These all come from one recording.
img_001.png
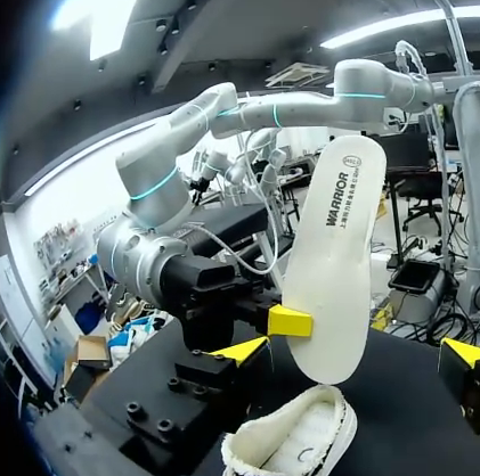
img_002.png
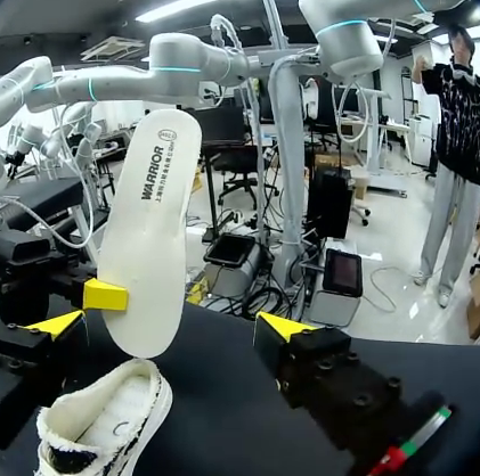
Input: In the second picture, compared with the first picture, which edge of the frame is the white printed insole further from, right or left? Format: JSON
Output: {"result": "right"}
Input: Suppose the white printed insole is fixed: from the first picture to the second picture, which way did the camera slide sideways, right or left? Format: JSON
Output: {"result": "right"}
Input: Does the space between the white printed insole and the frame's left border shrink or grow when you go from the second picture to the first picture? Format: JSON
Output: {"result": "grow"}
